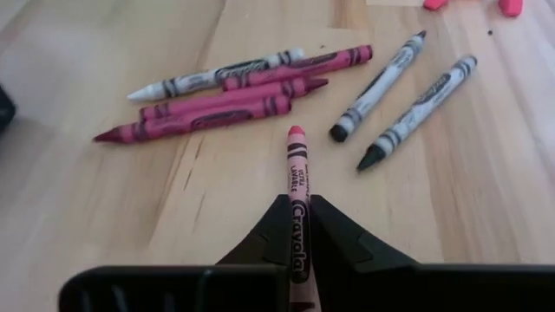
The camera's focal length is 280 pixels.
> Estimate the real-world distance between the loose crayons @ (235, 96) and the pinkish-red crayon @ (297, 174). A rough figure will do. Tell me briefly.
That's roughly 5 cm.
> Now determine: the surface at (164, 23) or the loose crayons @ (235, 96), which is farther from the camera? Tell me briefly.
The surface at (164, 23), it's more distant.
> How far is the bench @ (105, 217) away from the surface at (134, 244)? A rough figure will do. Tell me briefly.
The distance is about 2 cm.
> The surface at (124, 126) or the surface at (134, 244): which one is farther away from the camera? Tell me briefly.
The surface at (124, 126), by depth.
> Order the surface at (84, 263) and the surface at (499, 139) by distance to the camera: which is closest? Tell me briefly.
The surface at (84, 263) is closer to the camera.
> in the picture how much farther away the surface at (545, 21) is than the surface at (249, 104)
A rough figure will do. Tell me briefly.
by 3 cm
> The bench @ (105, 217) is how far from the camera? A rough figure will do. Tell me briefly.
11 cm or so.
> Distance of the surface at (499, 139) relative to the surface at (124, 126)? A rough figure will do. Tell me briefly.
Somewhere around 17 cm.
